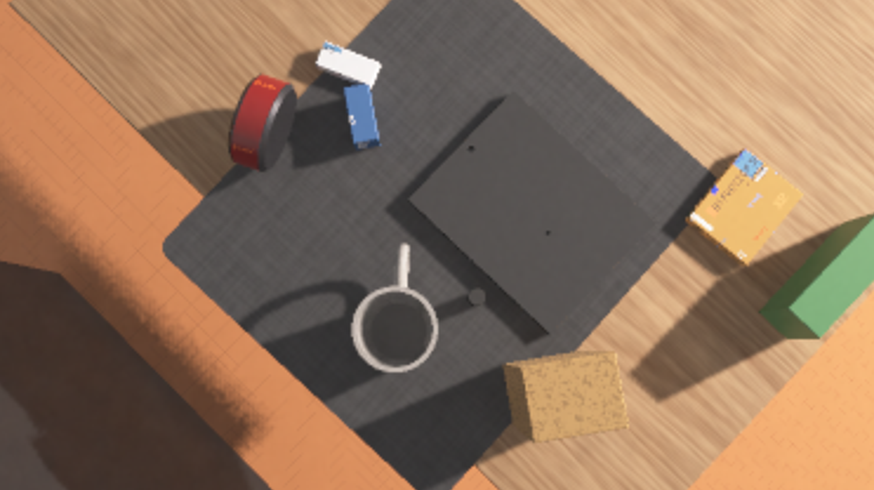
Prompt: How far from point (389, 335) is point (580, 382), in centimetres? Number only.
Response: 22.9

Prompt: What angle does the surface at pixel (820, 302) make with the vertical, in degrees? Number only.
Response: 90

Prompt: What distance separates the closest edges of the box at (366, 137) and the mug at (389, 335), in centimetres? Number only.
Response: 10.6

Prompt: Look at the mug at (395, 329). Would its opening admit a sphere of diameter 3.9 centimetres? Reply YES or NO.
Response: YES

